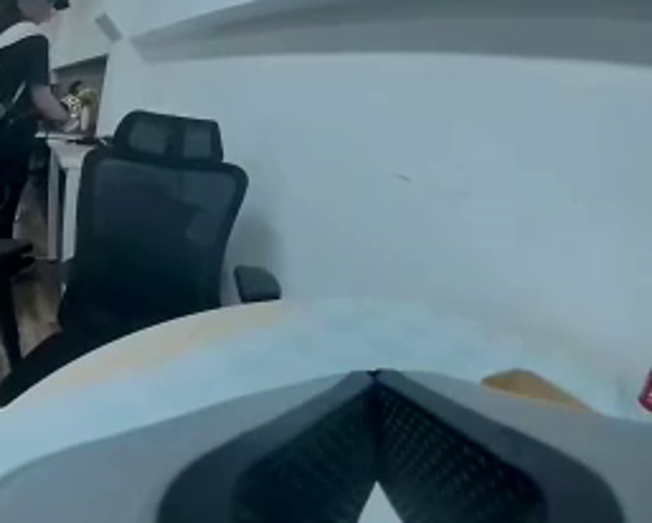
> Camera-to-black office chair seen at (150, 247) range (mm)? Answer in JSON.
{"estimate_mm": 1131}
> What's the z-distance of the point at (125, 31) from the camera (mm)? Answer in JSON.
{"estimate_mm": 2143}
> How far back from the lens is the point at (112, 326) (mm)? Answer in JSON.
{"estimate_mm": 1095}
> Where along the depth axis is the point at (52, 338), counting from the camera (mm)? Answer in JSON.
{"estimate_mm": 929}
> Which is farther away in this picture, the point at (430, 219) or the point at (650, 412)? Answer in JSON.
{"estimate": "point at (430, 219)"}
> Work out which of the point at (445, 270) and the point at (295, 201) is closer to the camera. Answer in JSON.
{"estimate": "point at (445, 270)"}
